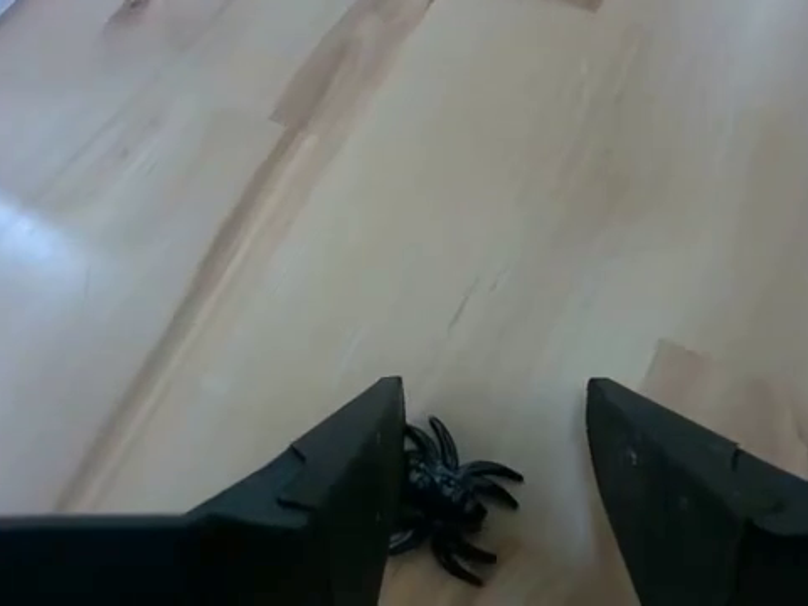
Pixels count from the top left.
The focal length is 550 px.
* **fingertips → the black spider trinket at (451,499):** 0.8 inches
